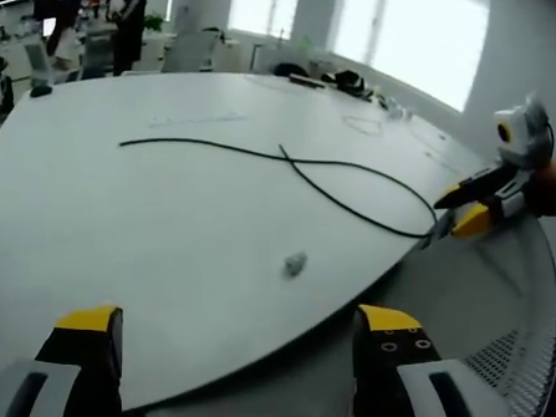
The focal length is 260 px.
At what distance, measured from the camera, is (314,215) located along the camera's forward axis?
1.497ft

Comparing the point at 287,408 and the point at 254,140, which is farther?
the point at 254,140

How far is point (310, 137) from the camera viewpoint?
742mm

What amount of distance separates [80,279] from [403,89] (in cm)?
263.7

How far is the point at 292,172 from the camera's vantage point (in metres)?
0.56

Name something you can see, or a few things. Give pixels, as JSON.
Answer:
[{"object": "small grey cable gland", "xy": [294, 264]}]

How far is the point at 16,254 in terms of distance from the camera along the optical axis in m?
0.22

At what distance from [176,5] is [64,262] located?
6.90m

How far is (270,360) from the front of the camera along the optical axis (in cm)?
24.8

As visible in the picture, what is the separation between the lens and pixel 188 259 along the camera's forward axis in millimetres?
318

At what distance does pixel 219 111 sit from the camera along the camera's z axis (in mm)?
744

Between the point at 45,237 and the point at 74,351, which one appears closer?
the point at 74,351

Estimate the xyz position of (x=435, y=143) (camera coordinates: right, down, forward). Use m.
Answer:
(0.856, -0.321, 1.193)

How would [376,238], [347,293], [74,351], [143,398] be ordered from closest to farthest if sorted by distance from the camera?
[74,351] → [143,398] → [347,293] → [376,238]

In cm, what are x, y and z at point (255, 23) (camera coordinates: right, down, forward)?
(-23.9, -282.9, 330.6)

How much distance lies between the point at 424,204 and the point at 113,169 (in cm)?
71.0

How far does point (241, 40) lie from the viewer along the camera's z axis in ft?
11.62

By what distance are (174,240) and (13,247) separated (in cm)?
24.9
